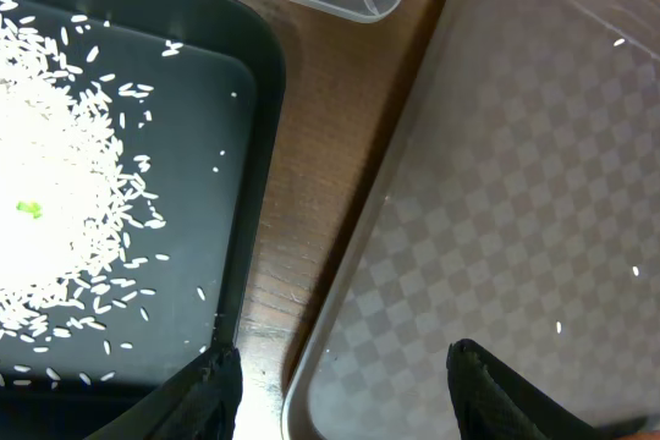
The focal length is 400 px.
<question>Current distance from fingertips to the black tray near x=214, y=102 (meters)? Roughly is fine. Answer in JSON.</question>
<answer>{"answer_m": 0.13}</answer>
